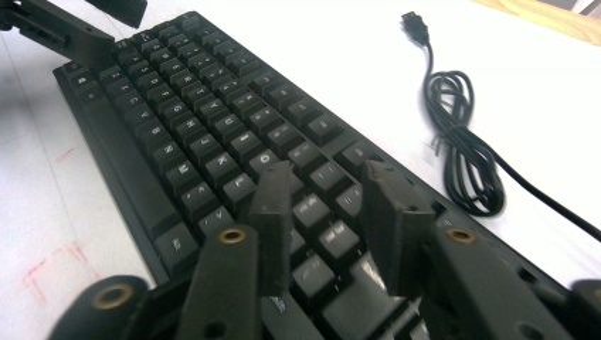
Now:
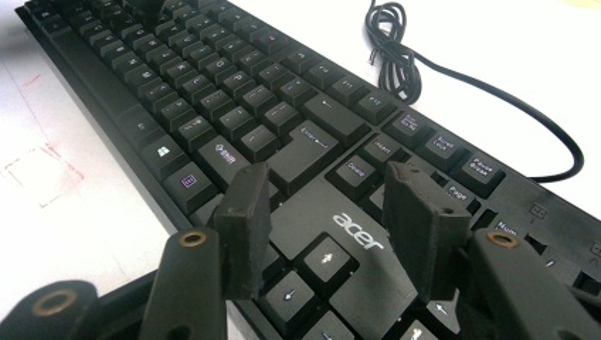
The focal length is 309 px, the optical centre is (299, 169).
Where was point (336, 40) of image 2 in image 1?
[391, 114]
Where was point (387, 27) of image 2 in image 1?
[450, 100]
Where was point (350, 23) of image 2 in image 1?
[405, 91]
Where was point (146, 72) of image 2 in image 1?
[183, 166]
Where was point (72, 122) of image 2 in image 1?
[102, 214]
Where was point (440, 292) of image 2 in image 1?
on the gripper
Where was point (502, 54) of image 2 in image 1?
[589, 139]
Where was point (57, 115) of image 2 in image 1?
[87, 203]
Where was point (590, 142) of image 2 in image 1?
out of view
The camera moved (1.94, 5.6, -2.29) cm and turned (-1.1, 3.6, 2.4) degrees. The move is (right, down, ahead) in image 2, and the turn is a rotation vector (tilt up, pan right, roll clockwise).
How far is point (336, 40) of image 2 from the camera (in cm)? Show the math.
Match in image 1: (391, 114)
Lens distortion: small
Without the rotation = (391, 114) rotated by (1.1, -3.6, -2.4) degrees = (368, 105)
Disparity in y = 105 − 40 = 65 px
Pixels from centre = 105 − 169 = -64 px
Depth = (focal length × move down − pixels from centre × move ahead) ÷ disparity = (309 × 5.6 − (-64) × (-2.29)) ÷ 65 = (1730.4 − 146.56) ÷ 65 = 1583.84 ÷ 65 = 24.4 cm
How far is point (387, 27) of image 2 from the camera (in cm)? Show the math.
Match in image 1: (450, 100)
Lens distortion: small
Without the rotation = (450, 100) rotated by (1.1, -3.6, -2.4) degrees = (424, 90)
Disparity in y = 90 − 27 = 63 px
Pixels from centre = 90 − 169 = -79 px
Depth = (focal length × move down − pixels from centre × move ahead) ÷ disparity = (309 × 5.6 − (-79) × (-2.29)) ÷ 63 = (1730.4 − 180.91) ÷ 63 = 1549.49 ÷ 63 = 24.6 cm
